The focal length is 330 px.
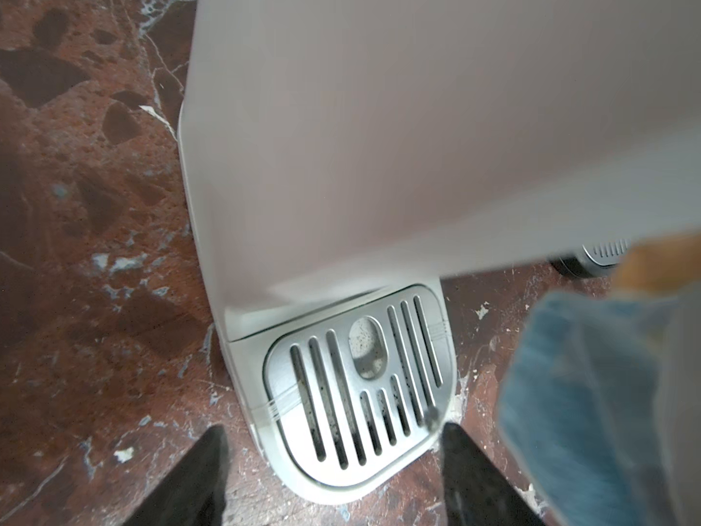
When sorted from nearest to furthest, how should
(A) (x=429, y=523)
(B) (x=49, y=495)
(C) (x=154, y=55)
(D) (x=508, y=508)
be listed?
(D) (x=508, y=508) → (B) (x=49, y=495) → (C) (x=154, y=55) → (A) (x=429, y=523)

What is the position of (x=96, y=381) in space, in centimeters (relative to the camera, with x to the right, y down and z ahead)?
(-10.1, 4.4, 12.4)

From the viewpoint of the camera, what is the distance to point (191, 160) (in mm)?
144

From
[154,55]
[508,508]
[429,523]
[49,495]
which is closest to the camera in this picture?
[508,508]

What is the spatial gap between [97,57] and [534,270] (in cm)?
31.2

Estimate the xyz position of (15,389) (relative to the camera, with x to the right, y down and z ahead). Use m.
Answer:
(-0.121, 0.043, 0.112)

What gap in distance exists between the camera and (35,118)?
124mm

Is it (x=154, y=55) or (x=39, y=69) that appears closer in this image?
(x=39, y=69)

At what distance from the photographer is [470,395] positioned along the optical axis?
0.22m

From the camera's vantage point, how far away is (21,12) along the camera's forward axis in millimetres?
125

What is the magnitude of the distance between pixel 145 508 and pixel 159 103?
0.15 metres

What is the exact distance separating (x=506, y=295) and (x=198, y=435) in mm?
222

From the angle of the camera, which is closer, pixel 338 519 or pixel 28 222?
pixel 28 222

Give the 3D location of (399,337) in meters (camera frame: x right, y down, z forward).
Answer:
(0.025, 0.036, 0.174)

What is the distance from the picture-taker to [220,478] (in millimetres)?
89

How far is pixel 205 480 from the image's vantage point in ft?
0.25

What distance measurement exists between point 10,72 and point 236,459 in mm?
178

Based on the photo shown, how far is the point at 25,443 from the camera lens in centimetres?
11.2

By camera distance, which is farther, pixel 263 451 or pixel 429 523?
pixel 429 523

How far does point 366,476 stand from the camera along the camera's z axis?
0.16 metres

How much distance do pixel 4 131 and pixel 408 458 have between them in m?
0.22

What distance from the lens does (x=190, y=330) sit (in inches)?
5.64

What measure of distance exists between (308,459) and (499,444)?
15.0cm
